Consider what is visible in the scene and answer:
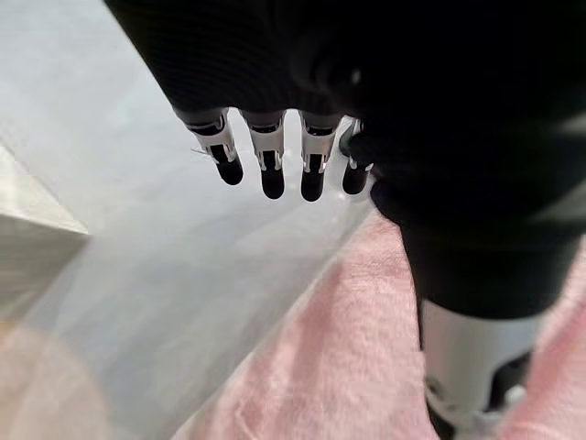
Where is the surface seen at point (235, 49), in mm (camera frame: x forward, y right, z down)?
(68, -15, -45)

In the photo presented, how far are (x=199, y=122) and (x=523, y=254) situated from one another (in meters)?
0.111

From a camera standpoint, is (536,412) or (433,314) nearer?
(433,314)

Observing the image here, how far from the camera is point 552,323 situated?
19.1 cm

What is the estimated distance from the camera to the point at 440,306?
0.239 feet

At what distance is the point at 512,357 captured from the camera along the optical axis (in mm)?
69

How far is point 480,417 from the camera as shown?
3.23 inches

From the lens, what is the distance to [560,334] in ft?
0.619

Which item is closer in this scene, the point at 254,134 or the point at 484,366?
the point at 484,366

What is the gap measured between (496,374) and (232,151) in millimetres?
145

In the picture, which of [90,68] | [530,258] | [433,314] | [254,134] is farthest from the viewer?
[90,68]

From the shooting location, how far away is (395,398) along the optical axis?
6.98 inches

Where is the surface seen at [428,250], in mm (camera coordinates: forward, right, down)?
(65, 29, 3)

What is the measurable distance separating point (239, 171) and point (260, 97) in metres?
0.090

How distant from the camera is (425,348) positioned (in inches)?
3.54

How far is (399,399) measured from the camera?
0.582ft

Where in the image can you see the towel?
[339,368]
